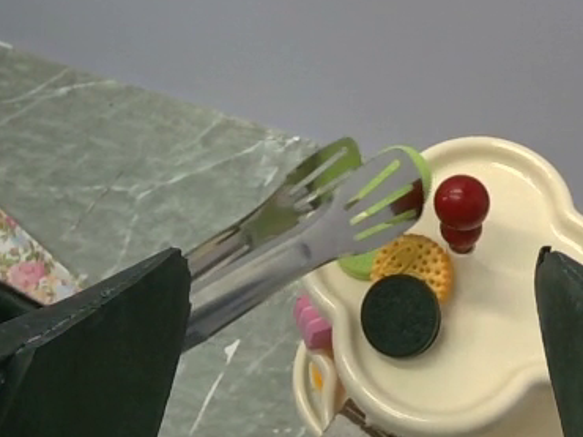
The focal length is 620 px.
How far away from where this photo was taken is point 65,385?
9.9cm

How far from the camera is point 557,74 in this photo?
57.0 centimetres

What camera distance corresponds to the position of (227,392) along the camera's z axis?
23.31 inches

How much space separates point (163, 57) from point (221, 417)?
448 mm

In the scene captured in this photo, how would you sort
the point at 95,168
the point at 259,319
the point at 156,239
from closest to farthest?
the point at 259,319 < the point at 156,239 < the point at 95,168

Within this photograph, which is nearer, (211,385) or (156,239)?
(211,385)

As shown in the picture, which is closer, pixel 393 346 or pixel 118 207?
pixel 393 346

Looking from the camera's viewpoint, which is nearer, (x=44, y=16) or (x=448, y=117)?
(x=448, y=117)

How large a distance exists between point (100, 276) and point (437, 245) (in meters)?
0.425

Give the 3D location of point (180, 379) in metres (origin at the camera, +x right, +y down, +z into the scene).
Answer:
(-0.100, 0.148, 0.601)

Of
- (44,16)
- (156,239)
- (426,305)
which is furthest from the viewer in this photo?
(44,16)

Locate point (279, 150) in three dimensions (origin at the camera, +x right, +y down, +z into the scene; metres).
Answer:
(-0.013, -0.083, 0.767)

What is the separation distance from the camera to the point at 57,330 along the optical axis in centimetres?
10.0

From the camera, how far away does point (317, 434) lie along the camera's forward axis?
0.551m

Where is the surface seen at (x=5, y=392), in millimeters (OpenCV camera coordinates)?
(-36, 22, 85)

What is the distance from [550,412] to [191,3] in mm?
563

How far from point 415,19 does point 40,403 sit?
0.574m

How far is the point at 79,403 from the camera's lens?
0.103 m

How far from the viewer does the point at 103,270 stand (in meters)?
0.676

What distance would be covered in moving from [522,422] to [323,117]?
447 mm

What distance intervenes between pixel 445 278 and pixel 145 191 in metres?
0.469

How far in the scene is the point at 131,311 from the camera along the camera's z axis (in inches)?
4.78

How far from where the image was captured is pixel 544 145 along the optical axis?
25.11 inches
